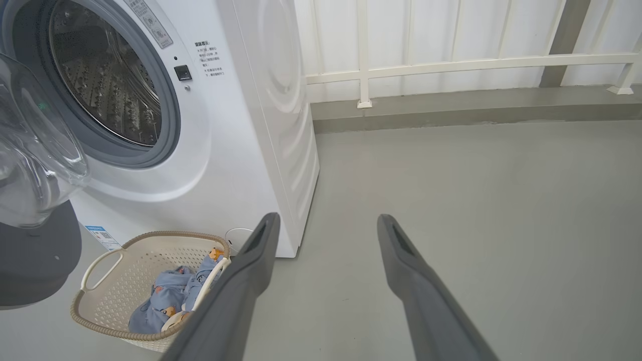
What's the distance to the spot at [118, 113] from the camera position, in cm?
approx. 58 centimeters

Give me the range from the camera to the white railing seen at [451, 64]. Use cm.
approx. 104 centimeters

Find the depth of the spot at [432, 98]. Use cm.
approx. 121 centimeters

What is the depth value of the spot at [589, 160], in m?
approx. 0.76 meters

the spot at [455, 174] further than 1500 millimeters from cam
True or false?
false

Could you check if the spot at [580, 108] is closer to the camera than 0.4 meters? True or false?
false

